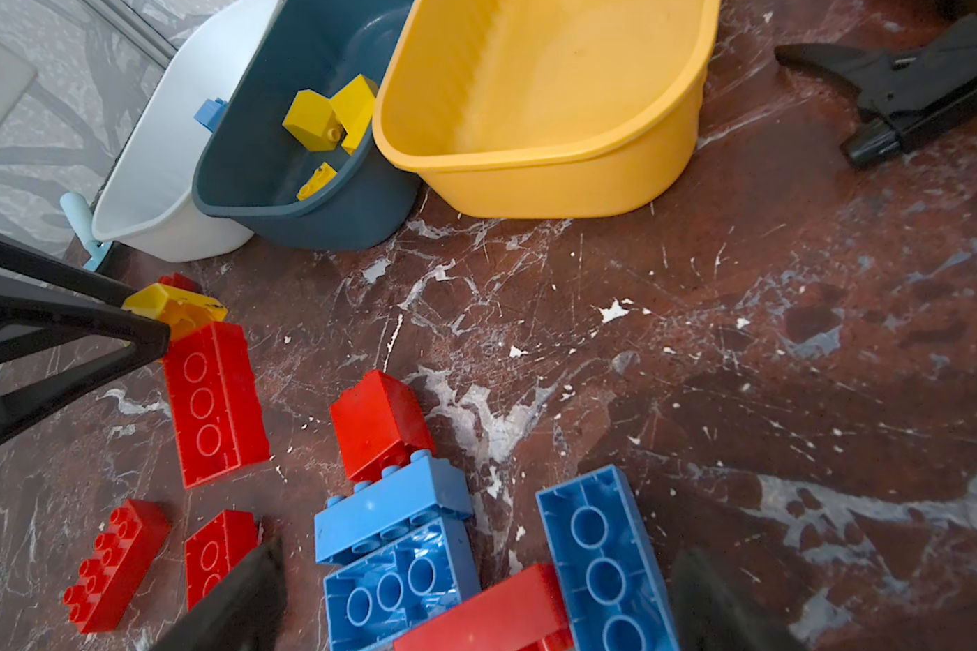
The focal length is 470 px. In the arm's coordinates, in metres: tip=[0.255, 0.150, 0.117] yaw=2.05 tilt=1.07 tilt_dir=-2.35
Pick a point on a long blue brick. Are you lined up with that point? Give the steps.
Long blue brick: pixel (605, 580)
Going straight down, the gripper lands at: (590, 576)
Error right in the picture ≈ 0.004 m
Error up in the picture ≈ -0.001 m
Picture right, in the arm's axes = (cos(yaw), sin(yaw)) = (cos(2.05), sin(2.05)) = (-0.461, 0.887)
Picture up, in the arm's axes = (-sin(yaw), cos(yaw)) = (-0.887, -0.461)
Move = error right · picture right + error up · picture up = 0.004 · (-0.461, 0.887) + (-0.001) · (-0.887, -0.461) = (-0.001, 0.004) m
New position = tip + move = (0.255, 0.150) + (-0.001, 0.004) = (0.254, 0.154) m
Distance to move = √((-0.001)² + 0.004²) = 0.004 m
Lined up (within 0.02 m)? 0.004 < 0.02, so yes
